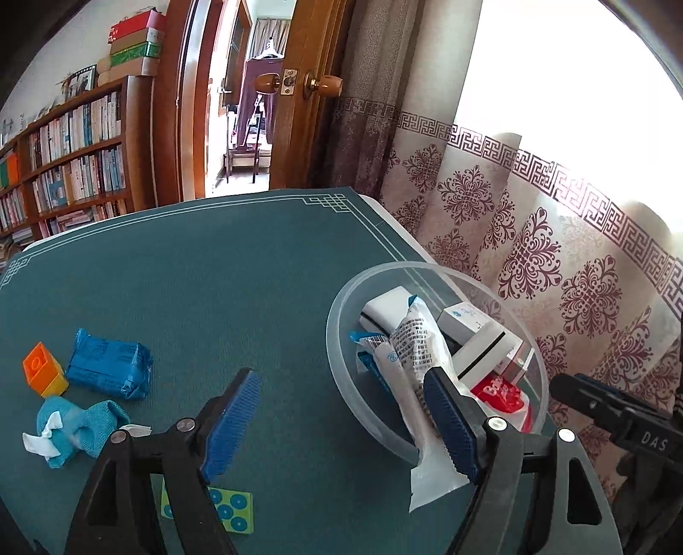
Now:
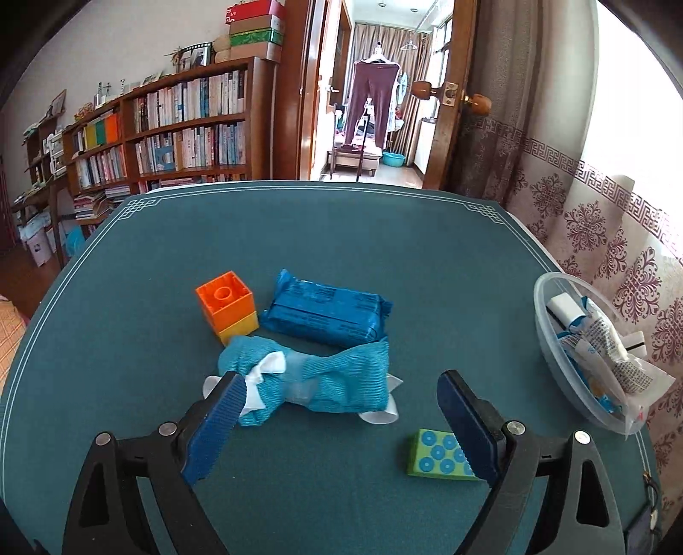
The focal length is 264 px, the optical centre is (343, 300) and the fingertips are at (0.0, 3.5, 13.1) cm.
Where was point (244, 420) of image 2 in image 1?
[50, 464]
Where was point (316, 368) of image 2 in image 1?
[75, 424]
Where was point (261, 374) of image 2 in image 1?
[50, 430]
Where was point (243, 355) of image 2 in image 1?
[44, 414]
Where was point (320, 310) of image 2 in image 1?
[94, 367]
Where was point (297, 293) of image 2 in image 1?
[84, 353]
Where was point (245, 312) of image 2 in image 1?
[52, 375]
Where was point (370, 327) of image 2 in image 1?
[126, 379]
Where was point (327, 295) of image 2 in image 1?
[102, 350]
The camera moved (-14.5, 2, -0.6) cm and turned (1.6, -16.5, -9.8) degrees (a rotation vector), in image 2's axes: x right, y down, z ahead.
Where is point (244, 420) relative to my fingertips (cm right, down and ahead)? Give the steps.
Match in image 1: (50, 464)
Lens distortion: too large to triangulate
Estimated depth ≈ 12.3 cm
Right of the camera ≈ -5.3 cm
Down from the camera ≈ 6.4 cm
From the fingertips = (right, down, depth) - fingertips = (-5.3, 6.4, 12.3) - (0.0, 3.5, 13.1) = (-5.3, 2.9, -0.8) cm
Between the fingers? no
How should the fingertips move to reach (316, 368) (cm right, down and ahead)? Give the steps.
Match in image 1: (75, 424)
Lens distortion: too large to triangulate
Estimated depth ≈ 14.2 cm
Right of the camera ≈ -1.5 cm
Down from the camera ≈ 3.8 cm
From the fingertips = (right, down, depth) - fingertips = (-1.5, 3.8, 14.2) - (0.0, 3.5, 13.1) = (-1.5, 0.3, 1.1) cm
Between the fingers? maybe
